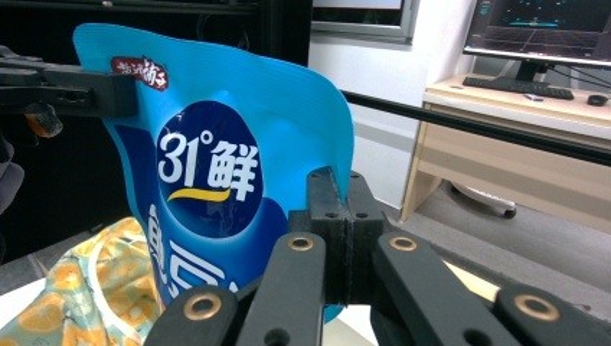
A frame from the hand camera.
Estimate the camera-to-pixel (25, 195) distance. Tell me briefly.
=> Somewhere near 1.15 meters.
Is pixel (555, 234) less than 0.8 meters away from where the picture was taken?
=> no
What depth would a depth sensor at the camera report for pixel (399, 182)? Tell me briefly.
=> Approximately 1.65 meters.
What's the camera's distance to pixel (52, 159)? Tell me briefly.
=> Pixel (52, 159) sits about 1.17 meters away.
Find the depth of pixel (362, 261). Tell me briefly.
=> It's about 0.08 meters away.
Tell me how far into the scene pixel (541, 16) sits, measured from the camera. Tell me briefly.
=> 1.37 meters or so.
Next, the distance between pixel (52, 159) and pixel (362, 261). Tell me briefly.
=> About 1.46 meters.
